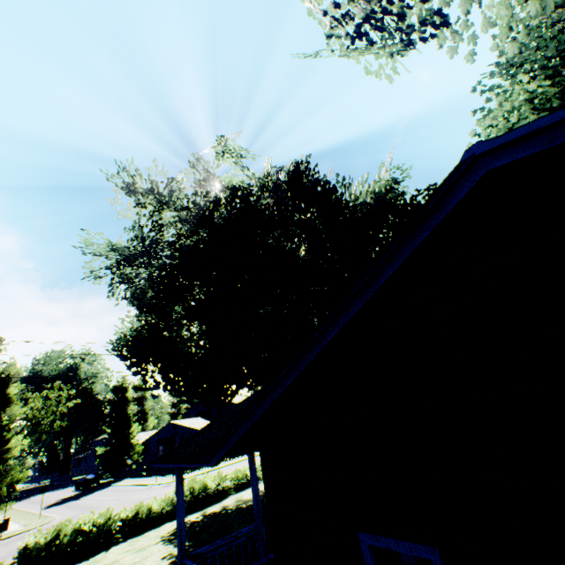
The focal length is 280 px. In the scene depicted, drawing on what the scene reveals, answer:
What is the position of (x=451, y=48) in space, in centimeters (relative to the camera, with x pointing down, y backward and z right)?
(-708, -854, 511)

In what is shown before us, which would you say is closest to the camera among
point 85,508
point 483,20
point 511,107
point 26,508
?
point 483,20

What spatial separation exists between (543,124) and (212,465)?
6.84 metres

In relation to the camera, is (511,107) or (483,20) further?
(511,107)

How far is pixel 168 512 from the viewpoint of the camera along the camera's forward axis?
54.3ft

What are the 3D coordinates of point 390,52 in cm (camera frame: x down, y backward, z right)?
(-666, -818, 313)

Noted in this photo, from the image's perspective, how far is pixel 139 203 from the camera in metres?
18.8

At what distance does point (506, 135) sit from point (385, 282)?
61.2 inches

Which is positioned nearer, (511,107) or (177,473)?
(177,473)

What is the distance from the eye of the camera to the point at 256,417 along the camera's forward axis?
4.62 m

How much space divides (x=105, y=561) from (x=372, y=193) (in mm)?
24642

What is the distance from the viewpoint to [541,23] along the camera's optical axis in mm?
10430

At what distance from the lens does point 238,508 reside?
15547 millimetres

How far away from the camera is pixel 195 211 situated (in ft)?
64.8

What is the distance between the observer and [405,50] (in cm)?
824

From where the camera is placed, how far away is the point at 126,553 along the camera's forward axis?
12.5 m

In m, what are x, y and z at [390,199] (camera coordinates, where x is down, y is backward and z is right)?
(-6.04, -20.44, 7.82)

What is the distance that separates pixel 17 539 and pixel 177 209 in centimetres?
2491

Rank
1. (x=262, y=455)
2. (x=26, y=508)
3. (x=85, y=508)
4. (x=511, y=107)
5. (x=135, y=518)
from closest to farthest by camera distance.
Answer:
(x=262, y=455)
(x=511, y=107)
(x=135, y=518)
(x=85, y=508)
(x=26, y=508)

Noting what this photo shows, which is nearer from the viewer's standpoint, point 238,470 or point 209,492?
point 209,492

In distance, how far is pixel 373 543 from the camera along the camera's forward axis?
10.9 ft

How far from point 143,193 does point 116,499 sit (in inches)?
1120

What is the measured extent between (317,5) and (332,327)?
30.7 ft
